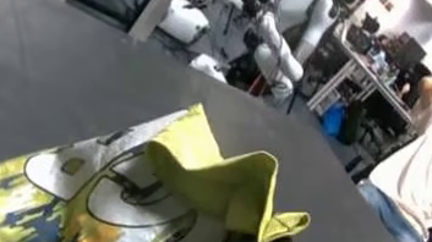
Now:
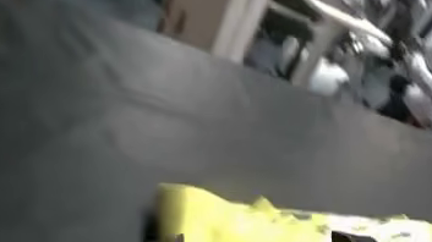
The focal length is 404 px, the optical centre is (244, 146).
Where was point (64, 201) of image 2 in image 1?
out of view
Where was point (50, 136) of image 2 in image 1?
out of view
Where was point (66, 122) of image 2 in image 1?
out of view
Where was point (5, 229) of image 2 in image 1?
out of view
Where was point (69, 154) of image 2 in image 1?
out of view
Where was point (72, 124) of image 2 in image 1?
out of view
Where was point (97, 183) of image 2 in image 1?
out of view
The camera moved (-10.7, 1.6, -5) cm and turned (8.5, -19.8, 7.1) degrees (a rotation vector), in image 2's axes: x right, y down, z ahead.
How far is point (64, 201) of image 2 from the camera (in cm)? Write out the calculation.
Same point in image 1: out of view, so can't triangulate
Depth by eye ≈ 29.2 cm
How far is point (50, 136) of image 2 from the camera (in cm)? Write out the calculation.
Same point in image 1: out of view, so can't triangulate
Depth by eye ≈ 34.1 cm
